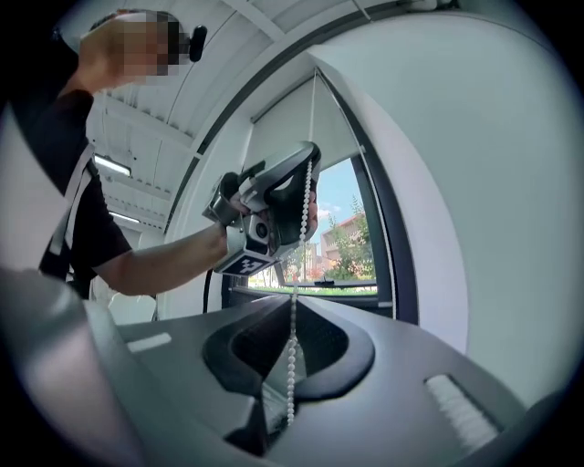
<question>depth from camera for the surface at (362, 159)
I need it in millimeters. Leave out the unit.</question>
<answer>366</answer>
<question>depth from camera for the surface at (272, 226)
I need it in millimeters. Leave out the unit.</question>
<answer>187</answer>
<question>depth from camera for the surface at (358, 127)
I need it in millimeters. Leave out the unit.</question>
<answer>376</answer>
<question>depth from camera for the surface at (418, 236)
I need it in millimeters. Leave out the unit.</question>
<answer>218</answer>
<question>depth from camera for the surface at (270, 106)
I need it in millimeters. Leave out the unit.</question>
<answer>913</answer>
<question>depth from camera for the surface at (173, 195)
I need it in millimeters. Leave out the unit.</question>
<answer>2228</answer>
